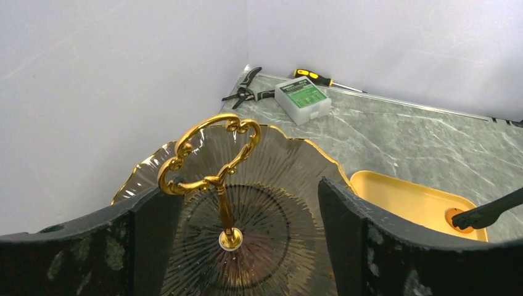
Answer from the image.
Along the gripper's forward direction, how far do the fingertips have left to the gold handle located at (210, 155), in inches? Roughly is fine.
Something like 2 in.

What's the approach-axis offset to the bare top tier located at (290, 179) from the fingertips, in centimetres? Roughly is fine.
That'd be 3 cm.

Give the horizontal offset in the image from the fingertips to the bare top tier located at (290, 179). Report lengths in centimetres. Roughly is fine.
About 3 cm to the right.

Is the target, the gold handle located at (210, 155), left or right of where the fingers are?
Looks like left.

